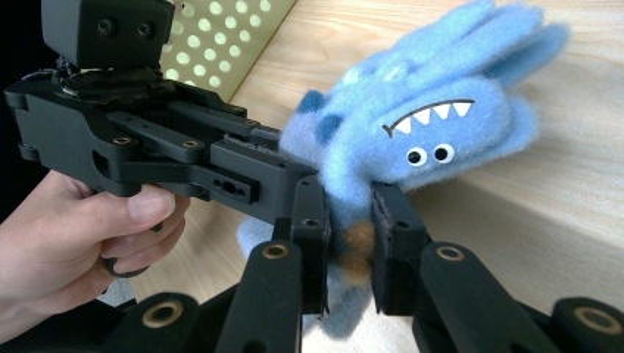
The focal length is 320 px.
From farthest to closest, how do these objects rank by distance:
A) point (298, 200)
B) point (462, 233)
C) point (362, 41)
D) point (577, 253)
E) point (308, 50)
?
point (308, 50) > point (362, 41) > point (462, 233) > point (577, 253) > point (298, 200)

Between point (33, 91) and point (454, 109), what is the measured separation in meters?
0.16

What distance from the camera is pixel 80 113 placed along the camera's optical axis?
0.395 feet

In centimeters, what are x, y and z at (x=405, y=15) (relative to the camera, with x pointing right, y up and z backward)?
(5.7, 9.8, -19.5)

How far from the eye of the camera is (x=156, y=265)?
0.855 ft

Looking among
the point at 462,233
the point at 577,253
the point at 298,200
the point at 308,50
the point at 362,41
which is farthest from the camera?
the point at 308,50

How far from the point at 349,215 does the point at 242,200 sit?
3.3cm

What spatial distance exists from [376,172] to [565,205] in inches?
3.02

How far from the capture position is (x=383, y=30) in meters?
0.20

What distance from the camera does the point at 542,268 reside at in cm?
11.2

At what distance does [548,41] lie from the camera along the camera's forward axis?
0.08 metres

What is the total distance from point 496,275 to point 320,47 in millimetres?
186

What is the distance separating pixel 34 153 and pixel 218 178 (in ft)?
0.33

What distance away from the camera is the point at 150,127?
12.8cm

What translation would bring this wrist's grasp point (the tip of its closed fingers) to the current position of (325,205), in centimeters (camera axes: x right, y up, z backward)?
(-0.5, -0.1, 2.9)

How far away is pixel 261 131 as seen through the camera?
5.97 inches

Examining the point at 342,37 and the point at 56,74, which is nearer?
the point at 56,74

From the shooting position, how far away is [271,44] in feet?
0.91

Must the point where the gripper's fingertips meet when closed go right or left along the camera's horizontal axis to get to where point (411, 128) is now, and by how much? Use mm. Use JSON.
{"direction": "right", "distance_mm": 18}

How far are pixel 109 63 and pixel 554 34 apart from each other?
0.18m

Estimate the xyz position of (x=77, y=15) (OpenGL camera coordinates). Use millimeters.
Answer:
(-98, 67, -133)

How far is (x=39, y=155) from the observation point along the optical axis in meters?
0.14

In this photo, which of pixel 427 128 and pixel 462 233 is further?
pixel 462 233

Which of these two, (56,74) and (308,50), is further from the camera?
(308,50)

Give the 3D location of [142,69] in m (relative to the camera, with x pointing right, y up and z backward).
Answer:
(-0.091, 0.057, -0.170)

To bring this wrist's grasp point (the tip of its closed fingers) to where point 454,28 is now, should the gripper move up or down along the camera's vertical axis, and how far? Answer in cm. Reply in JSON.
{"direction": "up", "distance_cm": 5.0}

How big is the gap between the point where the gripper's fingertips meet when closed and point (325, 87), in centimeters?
12.1
